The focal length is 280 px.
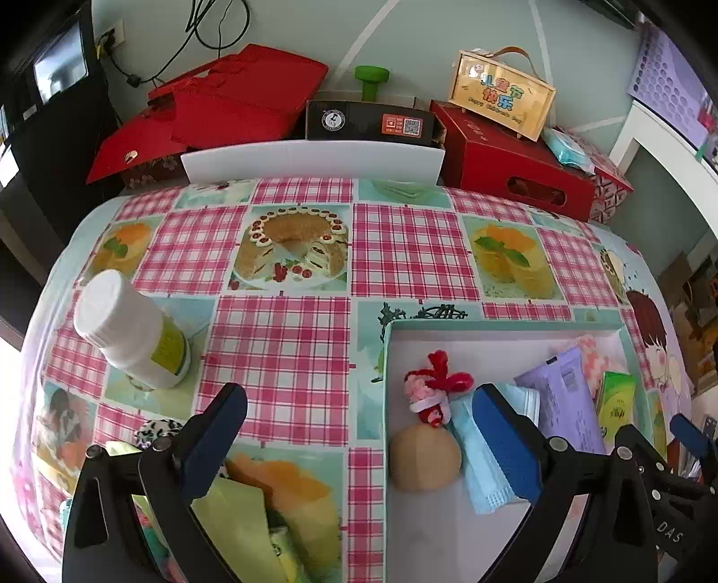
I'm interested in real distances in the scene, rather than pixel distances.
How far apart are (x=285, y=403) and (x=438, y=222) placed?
24.7cm

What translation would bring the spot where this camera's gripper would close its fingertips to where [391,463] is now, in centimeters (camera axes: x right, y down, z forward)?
(2.3, 6.7, 2.9)

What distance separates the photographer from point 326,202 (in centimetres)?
30.0

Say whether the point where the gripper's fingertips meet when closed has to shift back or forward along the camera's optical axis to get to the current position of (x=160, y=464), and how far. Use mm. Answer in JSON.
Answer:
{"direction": "back", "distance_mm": 77}

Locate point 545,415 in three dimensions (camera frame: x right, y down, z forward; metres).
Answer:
(0.150, 0.086, 0.171)

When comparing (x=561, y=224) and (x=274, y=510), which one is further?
(x=561, y=224)

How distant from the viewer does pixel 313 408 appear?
0.192 m

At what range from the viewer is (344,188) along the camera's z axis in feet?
1.031

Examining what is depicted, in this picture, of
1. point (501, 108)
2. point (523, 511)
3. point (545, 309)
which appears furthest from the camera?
point (501, 108)

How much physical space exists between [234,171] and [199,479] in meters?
0.419

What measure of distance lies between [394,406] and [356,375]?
3.8 centimetres

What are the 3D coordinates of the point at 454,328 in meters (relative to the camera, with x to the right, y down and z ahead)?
(0.076, 0.016, 0.206)

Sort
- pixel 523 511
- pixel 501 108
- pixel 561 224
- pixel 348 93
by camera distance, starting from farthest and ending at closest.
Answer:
pixel 348 93
pixel 501 108
pixel 561 224
pixel 523 511

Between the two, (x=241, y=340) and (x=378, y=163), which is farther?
(x=378, y=163)

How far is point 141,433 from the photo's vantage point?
14.4 centimetres

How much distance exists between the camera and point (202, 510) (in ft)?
0.404

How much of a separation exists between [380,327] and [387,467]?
11.4 centimetres

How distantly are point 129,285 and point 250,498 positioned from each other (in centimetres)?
15.8

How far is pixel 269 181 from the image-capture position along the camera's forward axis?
12.55 inches

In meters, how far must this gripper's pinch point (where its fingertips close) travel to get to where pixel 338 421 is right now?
0.076

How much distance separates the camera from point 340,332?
0.226 m

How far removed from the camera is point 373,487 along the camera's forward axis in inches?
6.43

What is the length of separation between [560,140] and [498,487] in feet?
2.029

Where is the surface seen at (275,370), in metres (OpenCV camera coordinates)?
(-0.065, 0.048, 0.206)

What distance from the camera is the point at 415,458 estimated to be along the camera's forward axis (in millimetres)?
158

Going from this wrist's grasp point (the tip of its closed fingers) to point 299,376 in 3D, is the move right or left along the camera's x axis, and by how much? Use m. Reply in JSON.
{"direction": "left", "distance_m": 0.045}

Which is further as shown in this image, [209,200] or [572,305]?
[209,200]
